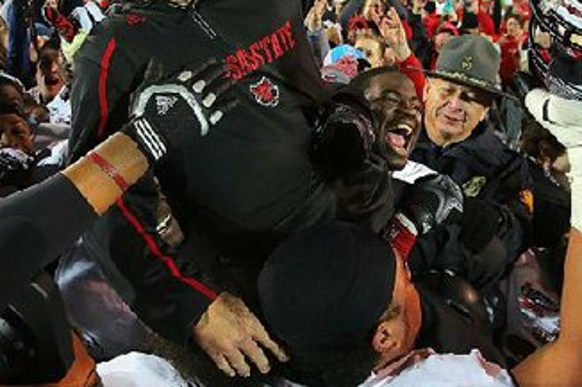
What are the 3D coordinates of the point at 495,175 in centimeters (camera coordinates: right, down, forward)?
(107, -10, 370)

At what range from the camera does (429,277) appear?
8.82 ft

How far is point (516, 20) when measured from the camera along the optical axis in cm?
1179

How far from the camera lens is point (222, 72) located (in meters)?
2.05

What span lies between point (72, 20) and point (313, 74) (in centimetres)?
474

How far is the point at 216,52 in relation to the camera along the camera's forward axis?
83.6 inches

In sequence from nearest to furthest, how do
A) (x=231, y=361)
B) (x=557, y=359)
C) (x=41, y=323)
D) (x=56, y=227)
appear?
(x=41, y=323), (x=56, y=227), (x=557, y=359), (x=231, y=361)

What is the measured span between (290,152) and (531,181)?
2.21 meters

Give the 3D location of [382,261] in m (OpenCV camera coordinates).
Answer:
(0.22, 0.16, 1.68)

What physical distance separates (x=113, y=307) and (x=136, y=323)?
0.12 m

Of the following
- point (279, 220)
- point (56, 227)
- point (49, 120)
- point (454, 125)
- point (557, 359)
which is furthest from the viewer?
point (49, 120)

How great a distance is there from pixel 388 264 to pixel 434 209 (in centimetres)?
116

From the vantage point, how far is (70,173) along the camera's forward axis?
146 centimetres

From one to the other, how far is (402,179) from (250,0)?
1219 millimetres

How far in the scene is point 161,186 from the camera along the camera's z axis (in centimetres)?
219

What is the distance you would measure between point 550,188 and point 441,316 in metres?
2.34

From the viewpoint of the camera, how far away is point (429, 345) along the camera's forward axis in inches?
74.9

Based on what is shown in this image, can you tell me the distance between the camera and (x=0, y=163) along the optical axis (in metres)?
2.81

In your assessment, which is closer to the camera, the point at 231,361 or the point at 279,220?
the point at 231,361

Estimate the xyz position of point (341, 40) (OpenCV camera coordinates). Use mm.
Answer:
(550, -1720, 7636)

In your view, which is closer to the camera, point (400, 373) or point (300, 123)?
point (400, 373)

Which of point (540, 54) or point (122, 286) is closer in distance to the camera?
point (540, 54)

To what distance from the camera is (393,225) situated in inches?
105
